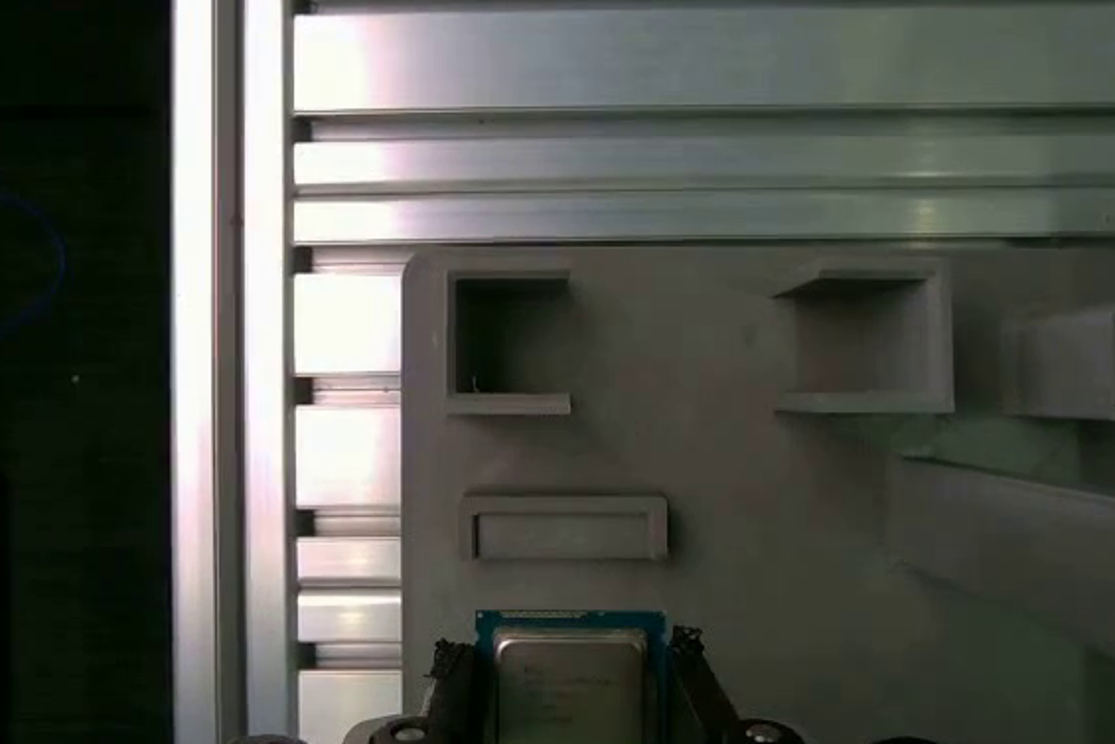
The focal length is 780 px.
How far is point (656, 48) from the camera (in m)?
0.237
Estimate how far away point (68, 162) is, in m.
1.099
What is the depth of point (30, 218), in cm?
109.7
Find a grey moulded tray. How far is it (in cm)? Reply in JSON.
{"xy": [873, 342], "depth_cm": 22.1}
